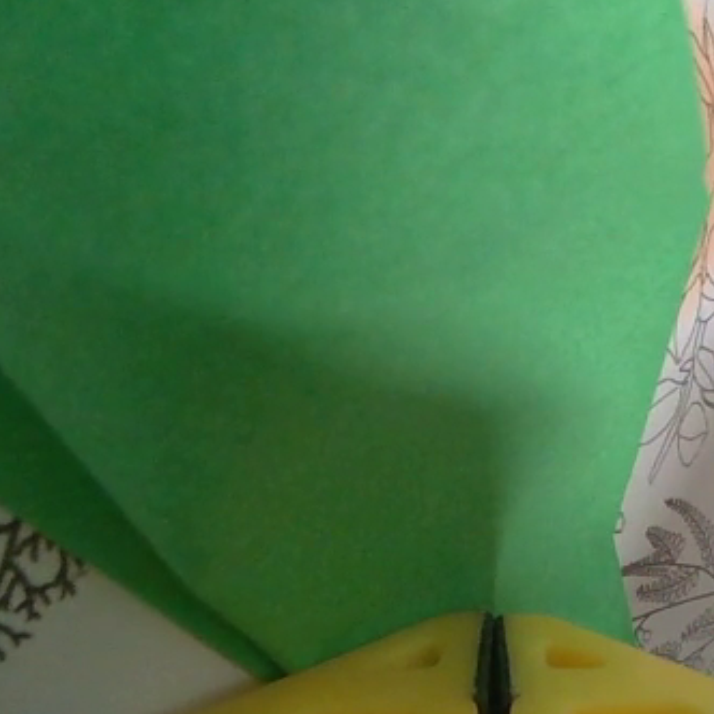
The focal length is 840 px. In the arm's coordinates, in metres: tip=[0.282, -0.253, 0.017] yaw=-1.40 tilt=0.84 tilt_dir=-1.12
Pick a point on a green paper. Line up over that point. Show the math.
Green paper: at (280, 143)
Where the gripper would land: (470, 638)
Error right in the picture ≈ -0.022 m
Error up in the picture ≈ 0.056 m
Picture right, in the arm's axes = (cos(yaw), sin(yaw)) = (cos(-1.40), sin(-1.40)) = (0.170, -0.985)
Picture up, in the arm's axes = (-sin(yaw), cos(yaw)) = (0.985, 0.170)
Move = error right × picture right + error up × picture up = -0.022 × (0.170, -0.985) + 0.056 × (0.985, 0.170) = (0.051, 0.031) m
New position = tip + move = (0.282, -0.253) + (0.051, 0.031) = (0.333, -0.222) m
Distance to move = √(0.051² + 0.031²) = 0.060 m
Lined up already (within 0.02 m)? 0.060 ≥ 0.02, so no
